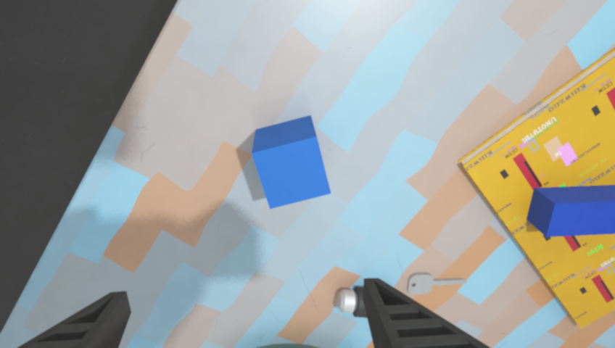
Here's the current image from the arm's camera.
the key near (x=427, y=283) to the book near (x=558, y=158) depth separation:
4.8 cm.
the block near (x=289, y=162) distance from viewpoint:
24.7 cm.
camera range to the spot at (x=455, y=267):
34.9 cm.
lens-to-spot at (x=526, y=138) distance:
29.2 cm.
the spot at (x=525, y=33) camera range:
27.2 cm.
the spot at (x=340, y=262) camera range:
33.8 cm.
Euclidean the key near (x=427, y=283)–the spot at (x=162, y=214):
22.9 cm.
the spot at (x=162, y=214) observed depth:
30.9 cm.
